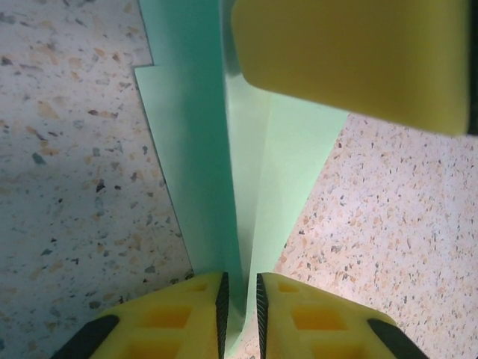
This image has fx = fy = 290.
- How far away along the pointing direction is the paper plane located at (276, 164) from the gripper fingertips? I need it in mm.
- ~31 millimetres.
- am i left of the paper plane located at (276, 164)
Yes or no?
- Yes.
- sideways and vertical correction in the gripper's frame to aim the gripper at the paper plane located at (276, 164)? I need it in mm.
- 12 millimetres right; 29 millimetres up.
